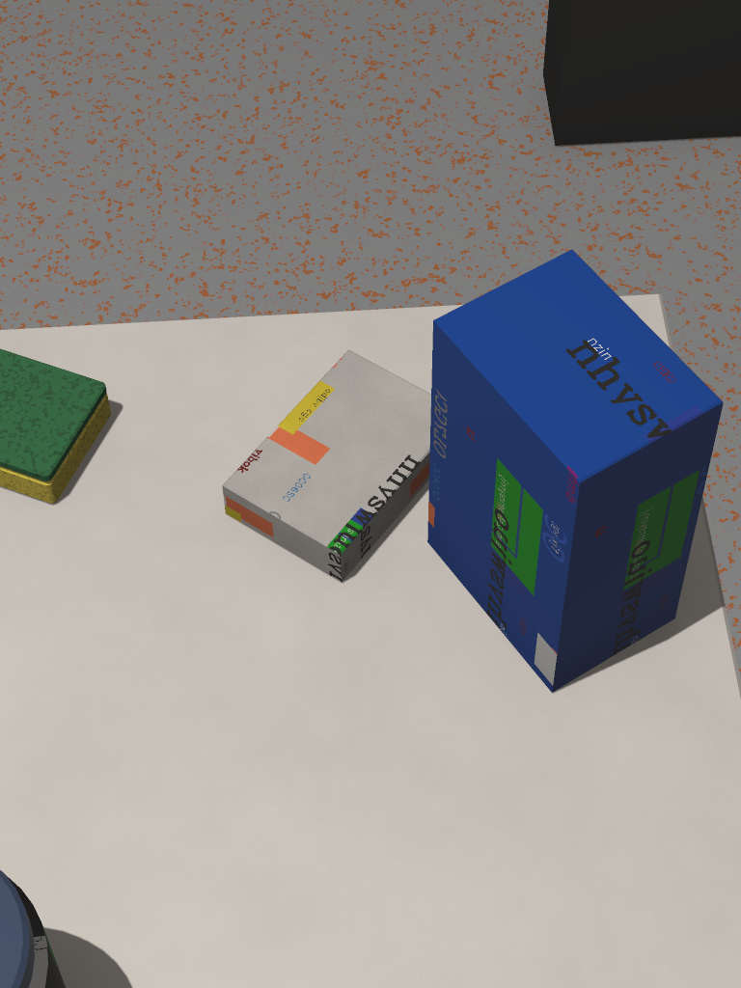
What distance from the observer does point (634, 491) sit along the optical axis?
0.738m

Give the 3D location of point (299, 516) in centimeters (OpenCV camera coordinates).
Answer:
(-3.2, 1.0, 86.0)

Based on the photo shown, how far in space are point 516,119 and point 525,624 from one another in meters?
1.407

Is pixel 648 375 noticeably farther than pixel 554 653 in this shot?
No

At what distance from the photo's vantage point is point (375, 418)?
2.927 feet

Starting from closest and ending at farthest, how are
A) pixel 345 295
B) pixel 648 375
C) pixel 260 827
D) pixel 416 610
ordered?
pixel 648 375, pixel 260 827, pixel 416 610, pixel 345 295

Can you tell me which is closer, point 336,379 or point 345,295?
point 336,379

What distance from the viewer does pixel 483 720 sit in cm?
82.5

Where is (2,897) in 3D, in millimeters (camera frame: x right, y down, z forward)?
(-127, 139, 661)

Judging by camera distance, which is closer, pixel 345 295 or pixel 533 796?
pixel 533 796

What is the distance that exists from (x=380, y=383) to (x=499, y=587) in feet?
0.429

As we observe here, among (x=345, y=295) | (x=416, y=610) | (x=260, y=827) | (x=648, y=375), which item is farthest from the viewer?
(x=345, y=295)

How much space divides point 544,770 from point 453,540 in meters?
0.110

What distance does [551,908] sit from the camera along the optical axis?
774 mm

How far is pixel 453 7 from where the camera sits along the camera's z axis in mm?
2254

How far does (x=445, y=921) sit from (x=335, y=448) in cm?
22.8

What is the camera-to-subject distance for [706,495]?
183.6 cm

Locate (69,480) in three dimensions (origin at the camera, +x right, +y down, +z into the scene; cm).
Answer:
(-14.1, -0.7, 89.9)

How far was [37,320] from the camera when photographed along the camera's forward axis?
77.73 inches

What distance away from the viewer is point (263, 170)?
2099 mm

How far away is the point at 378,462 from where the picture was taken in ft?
2.877

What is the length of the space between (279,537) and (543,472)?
0.181 metres

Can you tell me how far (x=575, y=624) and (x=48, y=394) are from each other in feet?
0.916
